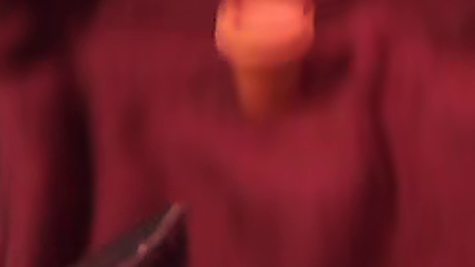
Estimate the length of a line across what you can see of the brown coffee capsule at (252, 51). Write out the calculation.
Real size ≈ 2.8 cm
Edge pixels: (218, 51), (309, 51)
Size in the image = 309 - 218 = 91 px
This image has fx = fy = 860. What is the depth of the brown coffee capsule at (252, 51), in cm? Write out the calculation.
Distance from the camera = focal length * real size / size in the image = 860 * 2.8 / 91 = 26.5 cm
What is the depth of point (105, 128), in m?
0.270
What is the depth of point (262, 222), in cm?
24.0
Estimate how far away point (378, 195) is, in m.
0.251
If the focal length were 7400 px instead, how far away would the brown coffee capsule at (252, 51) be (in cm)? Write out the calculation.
Distance from the camera = focal length * real size / size in the image = 7400 * 2.8 / 91 = 227.7 cm
